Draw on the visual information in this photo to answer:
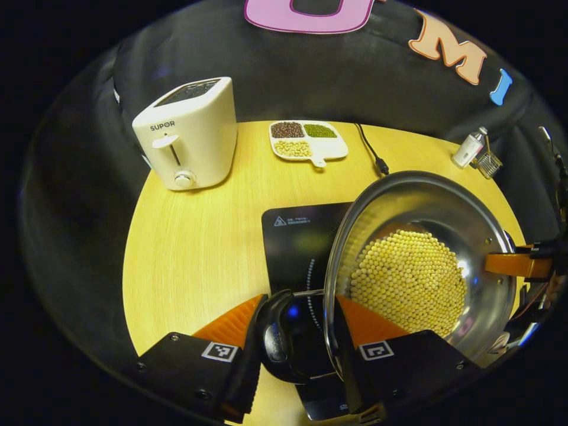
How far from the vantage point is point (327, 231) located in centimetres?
20.5

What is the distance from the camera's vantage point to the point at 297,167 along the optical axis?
32.5 centimetres

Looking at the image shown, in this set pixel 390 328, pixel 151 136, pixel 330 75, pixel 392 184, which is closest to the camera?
pixel 390 328

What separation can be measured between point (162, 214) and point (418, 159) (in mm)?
574

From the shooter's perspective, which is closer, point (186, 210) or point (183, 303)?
point (183, 303)

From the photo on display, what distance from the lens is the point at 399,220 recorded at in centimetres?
18.7

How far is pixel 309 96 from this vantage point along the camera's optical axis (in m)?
0.358

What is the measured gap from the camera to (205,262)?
0.219 metres

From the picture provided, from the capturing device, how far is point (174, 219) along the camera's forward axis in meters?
0.250

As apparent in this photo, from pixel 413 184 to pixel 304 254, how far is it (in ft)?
0.446

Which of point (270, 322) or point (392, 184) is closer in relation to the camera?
point (270, 322)

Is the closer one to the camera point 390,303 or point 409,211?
point 390,303

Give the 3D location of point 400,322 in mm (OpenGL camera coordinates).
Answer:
(115, -126, -133)

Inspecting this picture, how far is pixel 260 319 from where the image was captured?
3.97 inches

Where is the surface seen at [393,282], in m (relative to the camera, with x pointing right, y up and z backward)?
(0.112, -0.082, -0.160)

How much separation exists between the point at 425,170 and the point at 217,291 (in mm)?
510

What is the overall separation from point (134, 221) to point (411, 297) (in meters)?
0.400

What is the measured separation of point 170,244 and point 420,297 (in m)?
0.322

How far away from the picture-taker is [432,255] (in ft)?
0.567

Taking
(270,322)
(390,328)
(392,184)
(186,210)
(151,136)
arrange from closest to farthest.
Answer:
(390,328)
(270,322)
(392,184)
(151,136)
(186,210)

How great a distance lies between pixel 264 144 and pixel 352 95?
0.266m

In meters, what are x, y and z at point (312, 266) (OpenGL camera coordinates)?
(0.028, -0.062, -0.183)

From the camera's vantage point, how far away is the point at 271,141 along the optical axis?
343 mm
